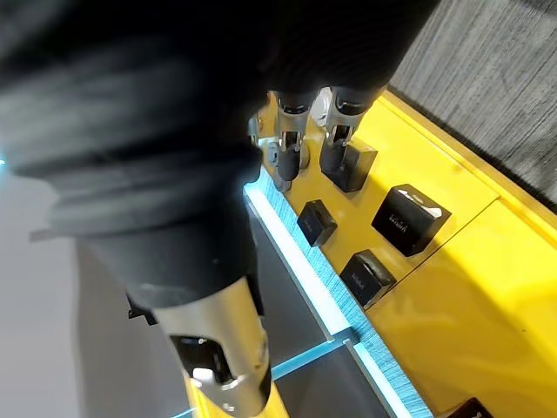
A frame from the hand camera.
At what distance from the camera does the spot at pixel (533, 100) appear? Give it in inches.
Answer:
17 inches, roughly.
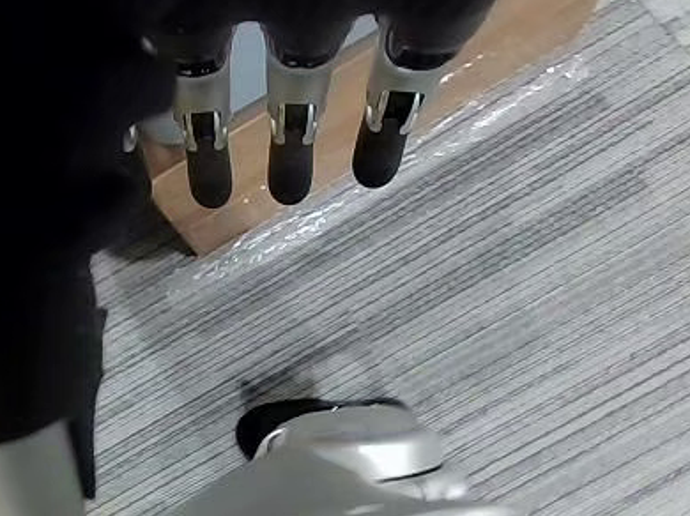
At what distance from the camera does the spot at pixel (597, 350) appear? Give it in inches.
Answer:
23 inches, roughly.
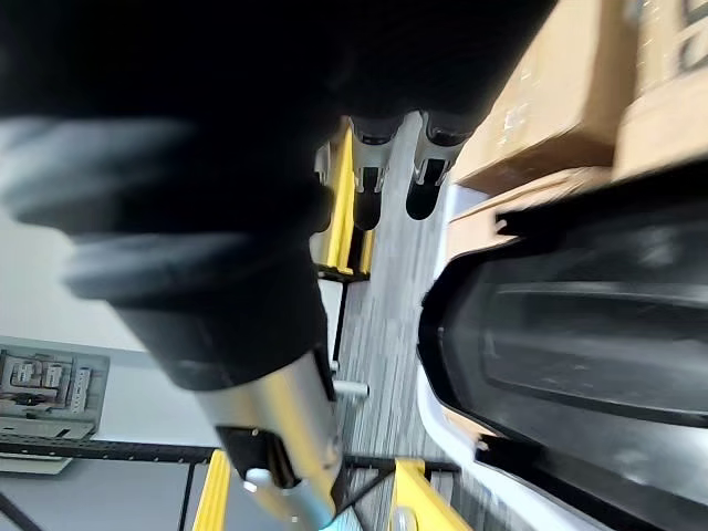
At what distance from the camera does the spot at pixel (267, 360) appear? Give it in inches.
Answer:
3 inches, roughly.
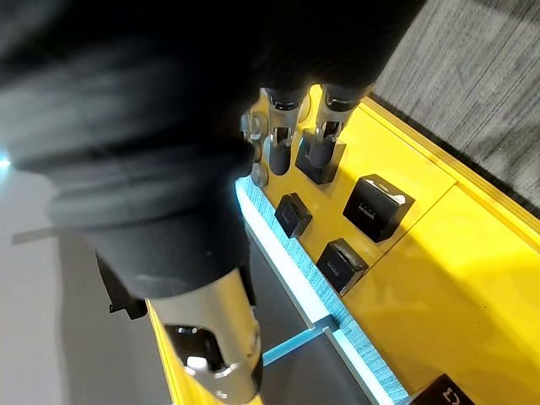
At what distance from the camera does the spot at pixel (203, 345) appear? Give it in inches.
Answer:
3 inches, roughly.
